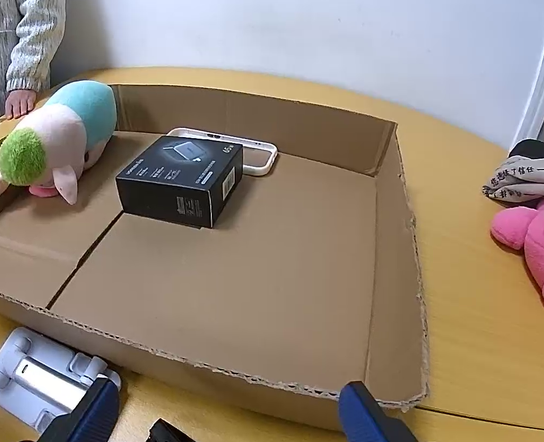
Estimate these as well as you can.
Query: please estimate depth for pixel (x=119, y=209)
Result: Depth: 12.6 inches.
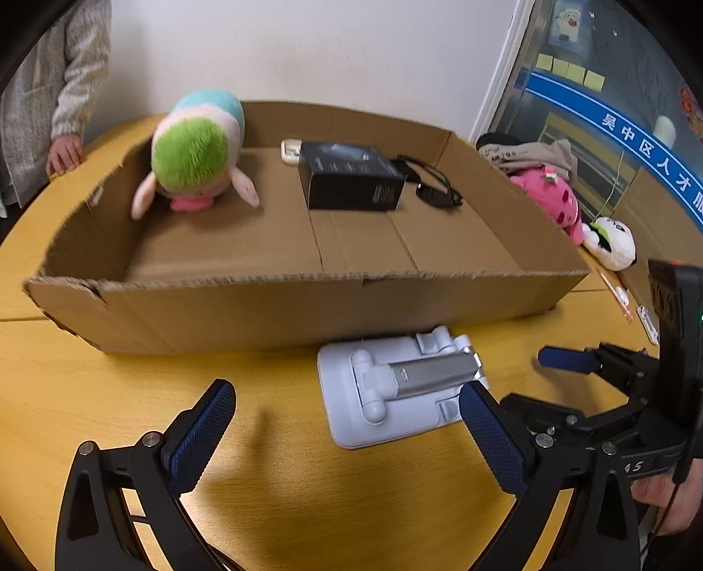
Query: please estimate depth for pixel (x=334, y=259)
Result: Depth: 9.1 inches.
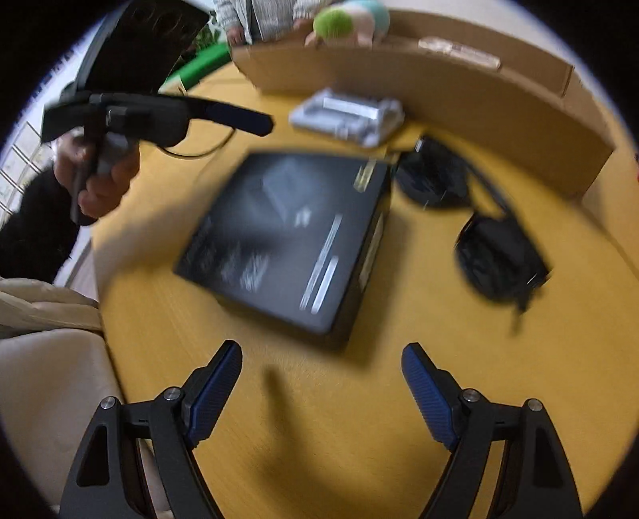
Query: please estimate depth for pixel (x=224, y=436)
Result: Depth: 4.7 inches.
